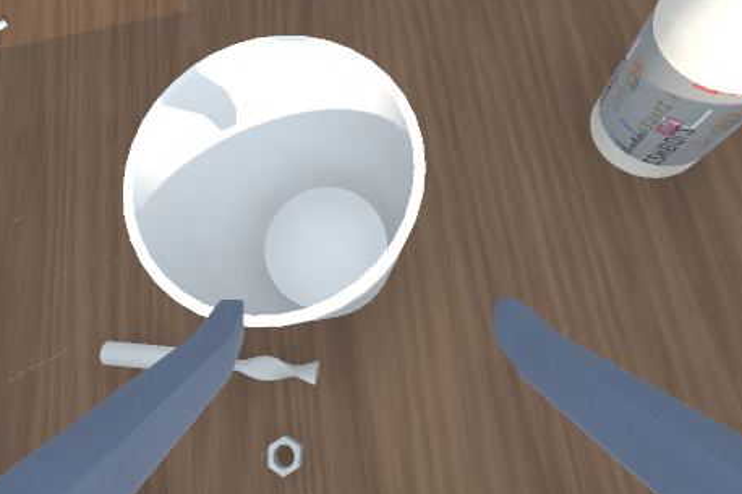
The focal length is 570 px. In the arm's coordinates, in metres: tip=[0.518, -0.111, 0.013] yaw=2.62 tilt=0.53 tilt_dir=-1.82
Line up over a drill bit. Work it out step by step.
Drill bit: at (245, 366)
Spot straight below the gripper: (392, 346)
Gap right in the picture ~ -0.062 m
Gap up in the picture ~ -0.009 m
Picture right, in the arm's axes = (cos(yaw), sin(yaw)) = (cos(2.62), sin(2.62)) = (-0.867, 0.498)
Picture up, in the arm's axes = (-sin(yaw), cos(yaw)) = (-0.498, -0.867)
Move = gap right * picture right + gap up * picture up = -0.062 * (-0.867, 0.498) + (-0.009) * (-0.498, -0.867) = (0.058, -0.023) m
New position = tip + move = (0.518, -0.111) + (0.058, -0.023) = (0.576, -0.134) m
Distance to move = sqrt(0.058**2 + (-0.023)**2) = 0.062 m
Lined up before moving (within 0.02 m)? 0.062 >= 0.02, so no
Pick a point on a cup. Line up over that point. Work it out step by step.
Cup: at (276, 182)
Spot straight below the gripper: (392, 346)
Gap right in the picture ~ -0.047 m
Gap up in the picture ~ 0.069 m
Picture right, in the arm's axes = (cos(yaw), sin(yaw)) = (cos(2.62), sin(2.62)) = (-0.867, 0.498)
Picture up, in the arm's axes = (-sin(yaw), cos(yaw)) = (-0.498, -0.867)
Move = gap right * picture right + gap up * picture up = -0.047 * (-0.867, 0.498) + 0.069 * (-0.498, -0.867) = (0.006, -0.083) m
New position = tip + move = (0.518, -0.111) + (0.006, -0.083) = (0.524, -0.194) m
Distance to move = sqrt(0.006**2 + (-0.083)**2) = 0.083 m
Lined up before moving (within 0.02 m)? 0.083 >= 0.02, so no
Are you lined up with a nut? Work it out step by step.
Nut: at (276, 462)
Spot straight below the gripper: (392, 346)
Gap right in the picture ~ -0.048 m
Gap up in the picture ~ -0.045 m
Picture right, in the arm's axes = (cos(yaw), sin(yaw)) = (cos(2.62), sin(2.62)) = (-0.867, 0.498)
Picture up, in the arm's axes = (-sin(yaw), cos(yaw)) = (-0.498, -0.867)
Move = gap right * picture right + gap up * picture up = -0.048 * (-0.867, 0.498) + (-0.045) * (-0.498, -0.867) = (0.064, 0.015) m
New position = tip + move = (0.518, -0.111) + (0.064, 0.015) = (0.582, -0.096) m
Distance to move = sqrt(0.064**2 + 0.015**2) = 0.066 m
Lined up (within 0.02 m)? 0.066 >= 0.02, so no
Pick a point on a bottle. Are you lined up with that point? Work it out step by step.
Bottle: at (731, 29)
Spot straight below the gripper: (392, 346)
Gap right in the picture ~ 0.106 m
Gap up in the picture ~ 0.080 m
Picture right, in the arm's axes = (cos(yaw), sin(yaw)) = (cos(2.62), sin(2.62)) = (-0.867, 0.498)
Picture up, in the arm's axes = (-sin(yaw), cos(yaw)) = (-0.498, -0.867)
Move = gap right * picture right + gap up * picture up = 0.106 * (-0.867, 0.498) + 0.080 * (-0.498, -0.867) = (-0.132, -0.017) m
New position = tip + move = (0.518, -0.111) + (-0.132, -0.017) = (0.386, -0.128) m
Distance to move = sqrt((-0.132)**2 + (-0.017)**2) = 0.133 m
Lined up (within 0.02 m)? 0.133 >= 0.02, so no
